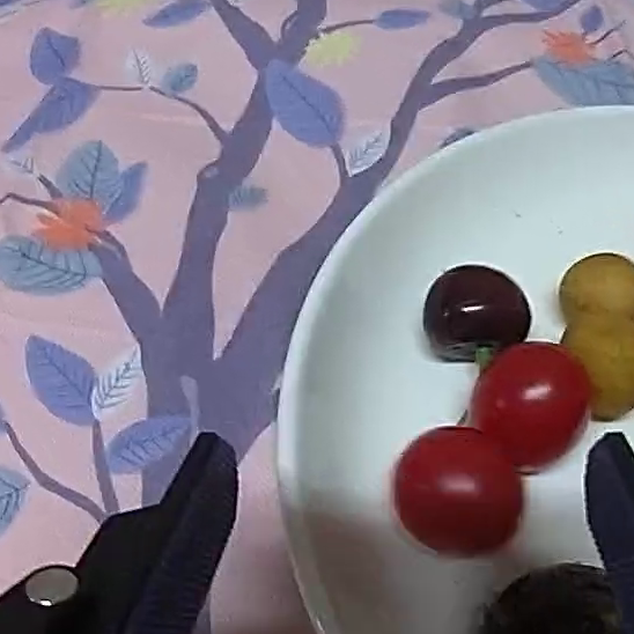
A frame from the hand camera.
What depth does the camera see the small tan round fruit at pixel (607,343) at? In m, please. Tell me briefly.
The depth is 0.182m.
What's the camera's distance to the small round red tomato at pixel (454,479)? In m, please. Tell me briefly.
Its depth is about 0.150m.
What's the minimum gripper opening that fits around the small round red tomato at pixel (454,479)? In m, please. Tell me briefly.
Probably around 0.029m.
